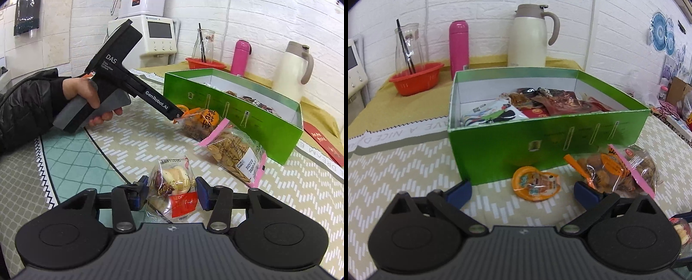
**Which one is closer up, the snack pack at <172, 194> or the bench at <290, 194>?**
snack pack

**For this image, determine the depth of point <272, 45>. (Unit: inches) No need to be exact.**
20

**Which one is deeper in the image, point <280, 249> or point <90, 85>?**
point <90, 85>

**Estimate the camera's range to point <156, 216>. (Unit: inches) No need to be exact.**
5

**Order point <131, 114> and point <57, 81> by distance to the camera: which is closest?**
point <57, 81>

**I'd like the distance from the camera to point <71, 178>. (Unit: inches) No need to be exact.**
6

